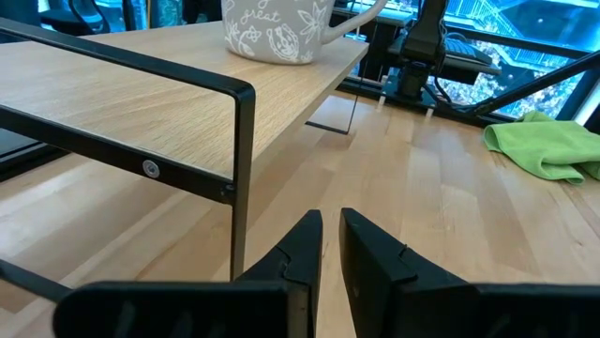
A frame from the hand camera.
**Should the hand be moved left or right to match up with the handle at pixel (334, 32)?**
right

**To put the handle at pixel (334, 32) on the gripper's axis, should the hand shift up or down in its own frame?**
up

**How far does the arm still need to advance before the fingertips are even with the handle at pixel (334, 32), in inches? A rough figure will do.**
8

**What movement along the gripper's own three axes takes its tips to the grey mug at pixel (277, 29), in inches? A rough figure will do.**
1 left, then 3 up, then 7 forward

